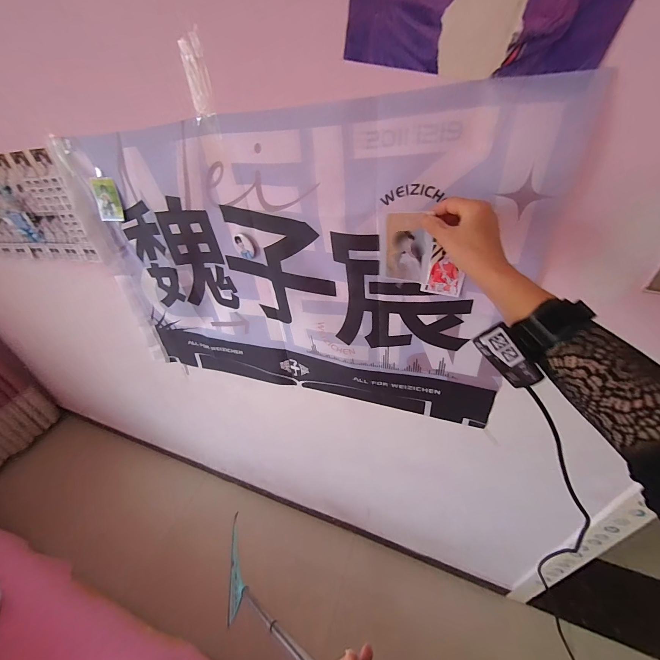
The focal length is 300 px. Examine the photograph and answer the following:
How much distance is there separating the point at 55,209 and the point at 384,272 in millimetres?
906

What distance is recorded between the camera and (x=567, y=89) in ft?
1.068

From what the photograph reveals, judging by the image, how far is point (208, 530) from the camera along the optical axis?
1.553 metres

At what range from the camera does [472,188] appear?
0.424 meters

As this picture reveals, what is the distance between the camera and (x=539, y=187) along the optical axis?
38.7 cm

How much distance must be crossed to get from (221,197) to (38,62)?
31.28 inches

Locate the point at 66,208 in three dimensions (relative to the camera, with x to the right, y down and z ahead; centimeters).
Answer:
(-68.4, -31.6, 78.4)

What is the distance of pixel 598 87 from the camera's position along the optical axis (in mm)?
317

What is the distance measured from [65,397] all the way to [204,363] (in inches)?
61.85

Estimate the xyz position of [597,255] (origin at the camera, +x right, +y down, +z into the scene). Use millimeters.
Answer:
(369, -102, 415)

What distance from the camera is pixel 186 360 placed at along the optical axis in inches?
38.88

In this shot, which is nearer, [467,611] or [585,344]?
[585,344]

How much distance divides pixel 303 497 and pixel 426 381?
99.3 centimetres

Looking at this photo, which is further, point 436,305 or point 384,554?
point 384,554

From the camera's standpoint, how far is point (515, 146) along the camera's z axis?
0.374 meters

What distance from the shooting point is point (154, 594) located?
1.377 m

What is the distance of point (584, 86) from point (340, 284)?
1.350 ft

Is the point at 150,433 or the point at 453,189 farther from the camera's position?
the point at 150,433

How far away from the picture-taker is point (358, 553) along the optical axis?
52.98 inches

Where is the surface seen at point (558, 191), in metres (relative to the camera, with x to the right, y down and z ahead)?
(0.290, -0.176, 0.383)

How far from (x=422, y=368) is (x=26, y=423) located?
243.3 cm

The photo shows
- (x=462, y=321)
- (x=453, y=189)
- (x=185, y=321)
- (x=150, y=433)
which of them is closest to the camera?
(x=453, y=189)

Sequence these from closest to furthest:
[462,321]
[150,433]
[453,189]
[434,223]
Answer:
[434,223] < [453,189] < [462,321] < [150,433]
